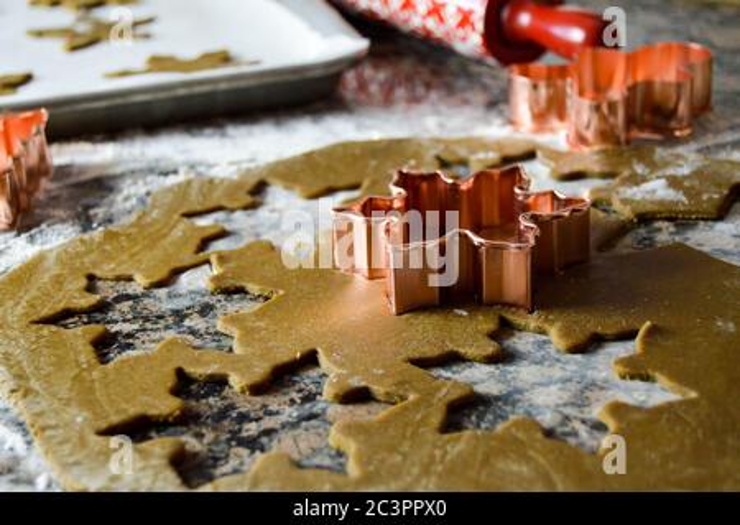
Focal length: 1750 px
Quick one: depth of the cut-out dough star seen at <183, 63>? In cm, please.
87.2
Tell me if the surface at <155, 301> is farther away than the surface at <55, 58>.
no
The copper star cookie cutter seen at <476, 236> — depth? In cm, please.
64.3
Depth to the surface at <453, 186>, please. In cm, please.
69.6
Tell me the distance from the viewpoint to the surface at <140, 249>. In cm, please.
70.7
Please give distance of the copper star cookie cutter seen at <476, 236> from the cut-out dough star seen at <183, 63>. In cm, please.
27.9
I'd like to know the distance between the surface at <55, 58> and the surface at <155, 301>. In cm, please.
27.5
